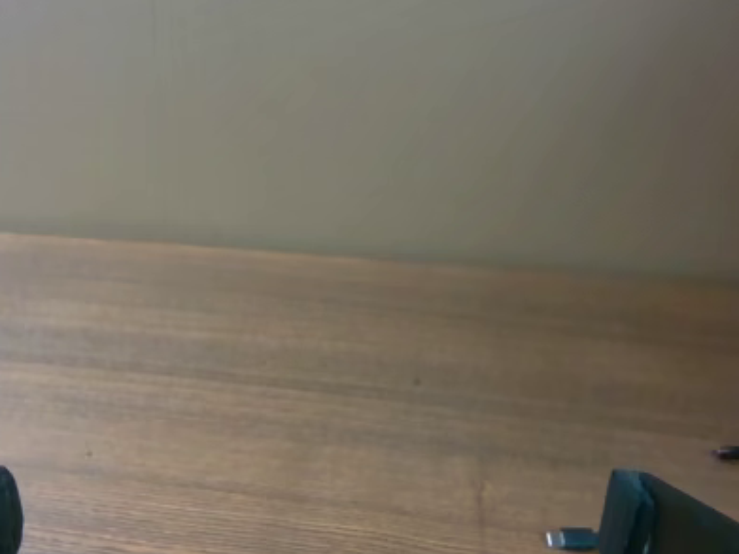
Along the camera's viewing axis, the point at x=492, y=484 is 0.36 meters out.
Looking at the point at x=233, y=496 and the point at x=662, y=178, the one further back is the point at x=662, y=178.
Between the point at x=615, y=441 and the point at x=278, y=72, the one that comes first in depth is the point at x=615, y=441.
